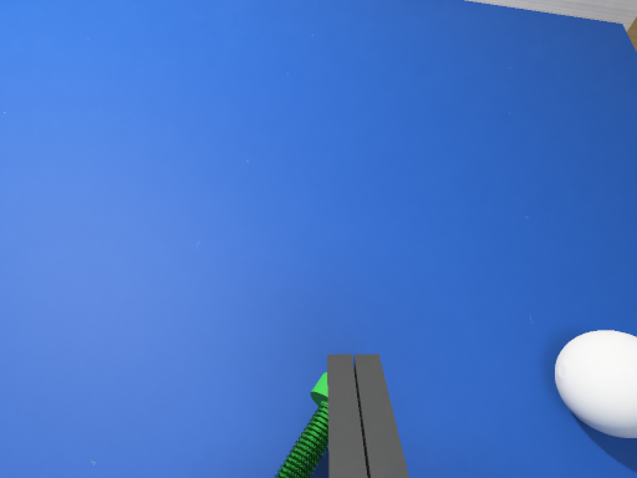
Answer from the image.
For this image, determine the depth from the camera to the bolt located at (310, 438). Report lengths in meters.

0.200m

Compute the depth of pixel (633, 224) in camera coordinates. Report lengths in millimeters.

327mm

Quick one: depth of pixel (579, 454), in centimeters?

22.0cm

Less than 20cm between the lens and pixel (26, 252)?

no

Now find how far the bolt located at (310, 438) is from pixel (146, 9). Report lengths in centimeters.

55.2cm

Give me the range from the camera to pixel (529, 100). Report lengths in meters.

0.430m

